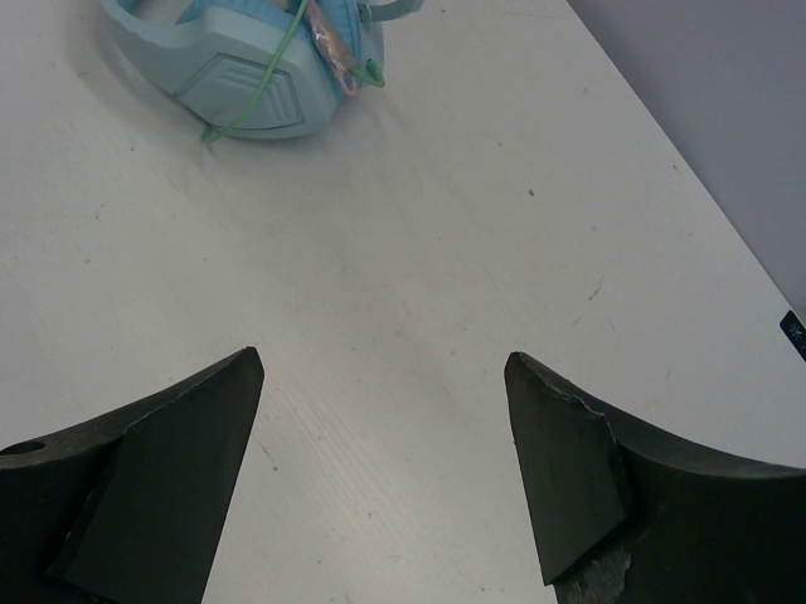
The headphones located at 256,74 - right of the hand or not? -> Nope
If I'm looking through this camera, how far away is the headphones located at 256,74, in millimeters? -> Approximately 330 millimetres
